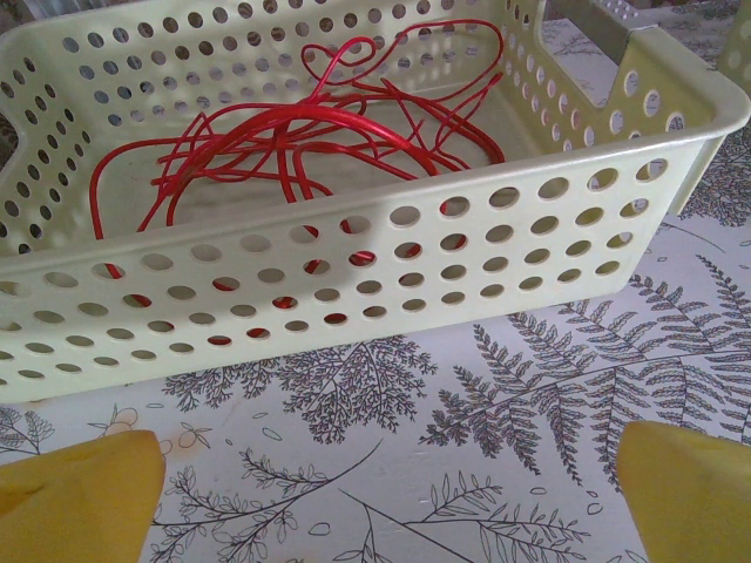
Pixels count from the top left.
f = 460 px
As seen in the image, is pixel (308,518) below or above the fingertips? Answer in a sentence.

Pixel (308,518) appears below the fingertips in the image.

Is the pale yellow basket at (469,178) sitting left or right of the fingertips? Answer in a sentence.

To center on the pale yellow basket at (469,178), the arm must translate right.

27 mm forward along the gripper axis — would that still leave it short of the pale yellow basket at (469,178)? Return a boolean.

True

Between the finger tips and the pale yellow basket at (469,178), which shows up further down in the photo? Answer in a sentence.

The finger tips are further down in the photo.

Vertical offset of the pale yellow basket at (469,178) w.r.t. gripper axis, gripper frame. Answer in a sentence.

On the wrist cam picture, the pale yellow basket at (469,178) is away from where the fingers aim, vertically, by 43 mm up.

